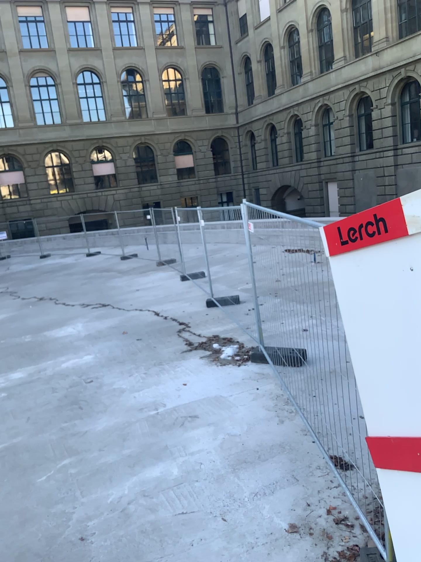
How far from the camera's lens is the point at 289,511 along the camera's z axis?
10.7 ft

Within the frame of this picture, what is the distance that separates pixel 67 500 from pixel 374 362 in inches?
109

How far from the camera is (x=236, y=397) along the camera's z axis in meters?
4.89

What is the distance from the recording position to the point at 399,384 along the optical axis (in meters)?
1.98

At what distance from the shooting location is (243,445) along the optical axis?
406 cm

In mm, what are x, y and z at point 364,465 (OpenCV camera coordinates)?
(1204, 1483, 3654)

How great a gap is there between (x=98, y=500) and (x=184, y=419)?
121 centimetres

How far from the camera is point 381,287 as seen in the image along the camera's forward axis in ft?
6.49

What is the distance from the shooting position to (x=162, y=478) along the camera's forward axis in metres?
3.74

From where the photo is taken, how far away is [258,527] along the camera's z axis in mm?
3164

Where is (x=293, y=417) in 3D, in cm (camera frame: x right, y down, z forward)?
(80, 135, 445)

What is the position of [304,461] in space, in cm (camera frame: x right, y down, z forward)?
(77, 150, 379)

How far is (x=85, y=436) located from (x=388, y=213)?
370 cm

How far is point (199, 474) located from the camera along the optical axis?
375 centimetres

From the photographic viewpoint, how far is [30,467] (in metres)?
4.11
